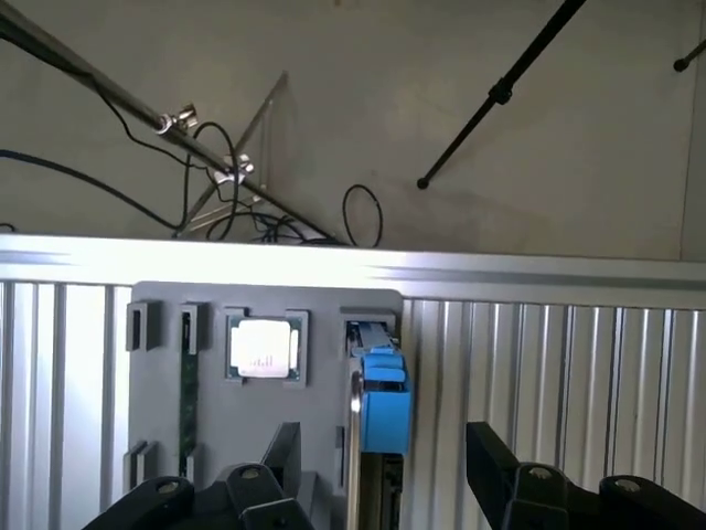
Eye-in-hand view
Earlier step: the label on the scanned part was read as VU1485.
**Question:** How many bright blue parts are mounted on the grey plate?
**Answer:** One

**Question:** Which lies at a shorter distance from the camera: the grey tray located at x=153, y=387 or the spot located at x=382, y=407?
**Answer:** spot located at x=382, y=407

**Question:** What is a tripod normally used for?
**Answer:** A tripod is normally used to hold a camera or other equipment steady.

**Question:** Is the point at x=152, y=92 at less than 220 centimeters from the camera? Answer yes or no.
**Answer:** Yes

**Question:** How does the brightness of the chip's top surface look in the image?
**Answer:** It looks very bright and washed out by glare.

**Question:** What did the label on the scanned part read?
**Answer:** The label read VU1485.

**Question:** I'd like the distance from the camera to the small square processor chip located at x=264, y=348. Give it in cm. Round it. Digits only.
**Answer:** 32

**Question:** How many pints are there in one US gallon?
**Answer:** There are eight pints in one US gallon.

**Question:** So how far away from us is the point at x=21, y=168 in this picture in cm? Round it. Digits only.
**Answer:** 117

